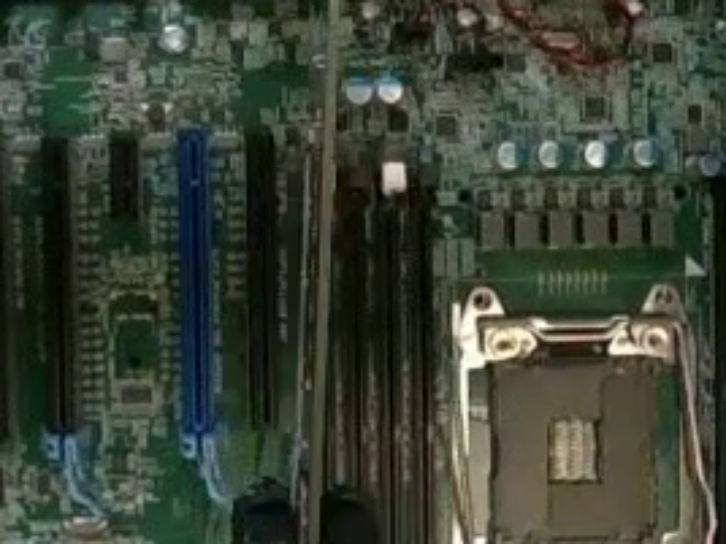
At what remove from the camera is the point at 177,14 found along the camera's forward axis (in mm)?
319

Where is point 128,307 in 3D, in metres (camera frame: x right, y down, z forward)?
(-0.072, 0.011, 0.323)

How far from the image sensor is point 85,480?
0.324m

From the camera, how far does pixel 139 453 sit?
12.86 inches

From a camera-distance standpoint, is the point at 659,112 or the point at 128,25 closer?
the point at 128,25

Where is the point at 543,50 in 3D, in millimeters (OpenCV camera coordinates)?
(54, -68, 333)

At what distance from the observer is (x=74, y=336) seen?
315 millimetres

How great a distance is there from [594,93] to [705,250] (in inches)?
2.35

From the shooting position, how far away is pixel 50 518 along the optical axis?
1.065ft

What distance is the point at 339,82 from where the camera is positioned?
1.069 ft

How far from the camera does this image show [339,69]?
0.326 m

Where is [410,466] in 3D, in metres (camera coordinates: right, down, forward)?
(0.014, 0.060, 0.335)

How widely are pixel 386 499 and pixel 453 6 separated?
15.2 centimetres

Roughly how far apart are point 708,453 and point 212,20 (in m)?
0.204

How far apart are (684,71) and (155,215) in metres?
0.168

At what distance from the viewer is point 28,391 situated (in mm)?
320

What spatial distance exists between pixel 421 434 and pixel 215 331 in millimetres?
70

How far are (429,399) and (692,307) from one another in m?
0.087

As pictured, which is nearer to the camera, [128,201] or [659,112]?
[128,201]

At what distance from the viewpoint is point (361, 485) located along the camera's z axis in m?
0.332
